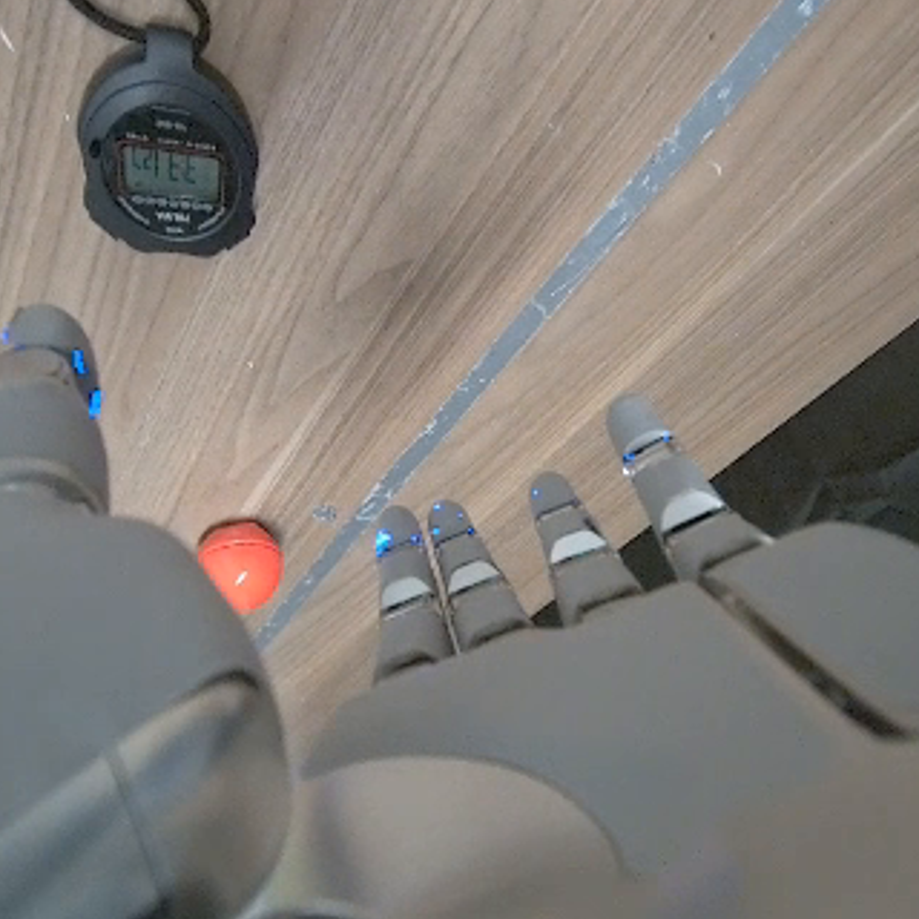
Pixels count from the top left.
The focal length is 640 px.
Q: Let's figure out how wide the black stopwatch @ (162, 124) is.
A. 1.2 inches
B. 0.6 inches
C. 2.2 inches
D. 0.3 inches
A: C. 2.2 inches
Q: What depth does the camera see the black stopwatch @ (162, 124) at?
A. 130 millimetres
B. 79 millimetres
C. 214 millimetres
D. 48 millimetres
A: C. 214 millimetres
